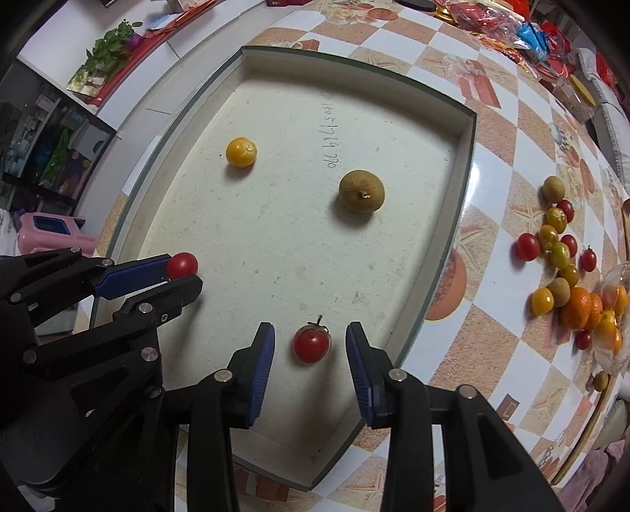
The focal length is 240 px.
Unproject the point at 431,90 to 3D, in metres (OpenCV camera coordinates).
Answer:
(0.092, -0.134, 0.128)

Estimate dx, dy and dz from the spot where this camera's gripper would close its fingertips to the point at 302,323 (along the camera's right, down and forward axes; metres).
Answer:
(-0.005, -0.002, 0.024)

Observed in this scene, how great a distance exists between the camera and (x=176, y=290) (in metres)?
0.118

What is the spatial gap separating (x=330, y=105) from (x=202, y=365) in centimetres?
22.7

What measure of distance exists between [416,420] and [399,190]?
5.67 inches

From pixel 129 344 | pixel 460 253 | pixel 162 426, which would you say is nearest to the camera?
pixel 162 426

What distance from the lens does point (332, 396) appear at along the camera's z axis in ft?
0.484

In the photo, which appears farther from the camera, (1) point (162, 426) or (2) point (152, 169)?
(2) point (152, 169)

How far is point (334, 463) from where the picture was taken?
0.112m

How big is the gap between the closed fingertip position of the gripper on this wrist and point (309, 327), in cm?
1.2

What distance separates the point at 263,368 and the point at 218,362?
0.085m

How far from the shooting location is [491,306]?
0.464 feet

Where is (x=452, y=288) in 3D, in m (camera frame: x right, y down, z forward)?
(0.099, 0.013, 0.147)

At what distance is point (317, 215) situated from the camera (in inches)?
6.20

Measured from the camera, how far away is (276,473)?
0.117 metres

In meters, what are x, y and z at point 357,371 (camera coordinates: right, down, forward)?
(0.019, 0.040, 0.087)

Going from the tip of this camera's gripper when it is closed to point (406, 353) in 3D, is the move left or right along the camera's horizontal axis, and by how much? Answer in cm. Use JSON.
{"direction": "right", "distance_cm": 5.0}

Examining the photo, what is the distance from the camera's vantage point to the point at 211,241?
164mm

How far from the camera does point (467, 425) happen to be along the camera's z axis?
4.6 centimetres

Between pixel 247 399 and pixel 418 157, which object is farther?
pixel 418 157

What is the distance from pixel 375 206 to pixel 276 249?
0.069 m

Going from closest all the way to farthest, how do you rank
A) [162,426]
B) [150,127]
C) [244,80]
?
[162,426], [244,80], [150,127]

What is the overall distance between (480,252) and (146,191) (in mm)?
261

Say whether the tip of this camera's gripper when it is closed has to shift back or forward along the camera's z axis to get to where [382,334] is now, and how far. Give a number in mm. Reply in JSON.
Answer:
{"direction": "forward", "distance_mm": 19}

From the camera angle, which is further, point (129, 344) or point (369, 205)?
point (369, 205)

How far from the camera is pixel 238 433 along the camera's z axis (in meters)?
0.152

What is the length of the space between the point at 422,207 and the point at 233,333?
158 millimetres
